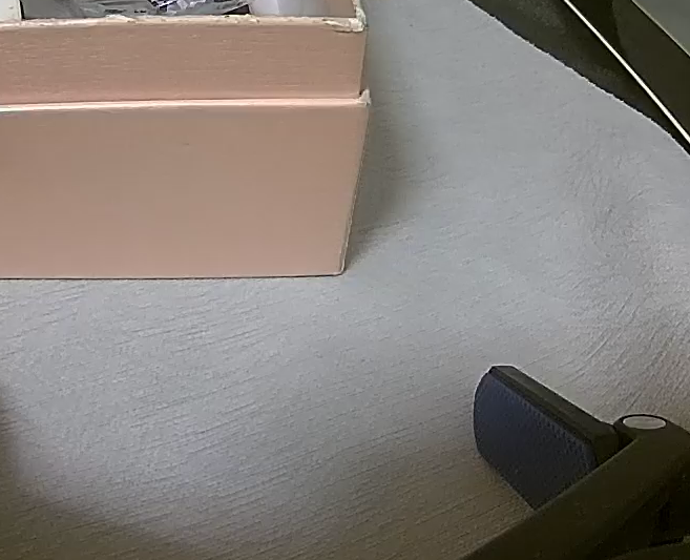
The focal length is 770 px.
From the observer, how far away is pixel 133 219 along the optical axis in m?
0.167

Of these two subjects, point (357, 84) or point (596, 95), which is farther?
point (596, 95)

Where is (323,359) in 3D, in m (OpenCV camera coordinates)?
(-0.004, 0.017, 0.170)

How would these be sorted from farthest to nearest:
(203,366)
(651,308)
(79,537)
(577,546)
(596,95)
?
(596,95) → (651,308) → (203,366) → (79,537) → (577,546)

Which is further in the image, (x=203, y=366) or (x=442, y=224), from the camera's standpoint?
(x=442, y=224)

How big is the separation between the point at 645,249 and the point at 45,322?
14.9 cm

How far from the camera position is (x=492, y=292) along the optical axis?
0.621 feet

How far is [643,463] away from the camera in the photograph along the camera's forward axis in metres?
0.087

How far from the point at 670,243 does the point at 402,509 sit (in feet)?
0.338

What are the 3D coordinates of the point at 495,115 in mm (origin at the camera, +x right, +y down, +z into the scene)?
(48, -51, 244)

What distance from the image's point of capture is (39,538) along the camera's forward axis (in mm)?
131

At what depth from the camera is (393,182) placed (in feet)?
0.704

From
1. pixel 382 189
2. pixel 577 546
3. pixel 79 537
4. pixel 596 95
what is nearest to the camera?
pixel 577 546

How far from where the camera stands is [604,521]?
0.076 m

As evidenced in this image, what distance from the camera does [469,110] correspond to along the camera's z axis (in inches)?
9.59

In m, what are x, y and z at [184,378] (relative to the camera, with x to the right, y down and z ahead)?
(-0.033, 0.021, 0.162)

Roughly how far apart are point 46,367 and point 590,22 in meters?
0.219

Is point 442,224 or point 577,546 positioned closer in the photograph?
point 577,546

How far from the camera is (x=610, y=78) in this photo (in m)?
0.258

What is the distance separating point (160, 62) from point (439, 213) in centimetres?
9.2

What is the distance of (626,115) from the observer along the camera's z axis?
24.0 centimetres

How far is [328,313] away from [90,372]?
0.054 m

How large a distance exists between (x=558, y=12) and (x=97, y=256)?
204mm
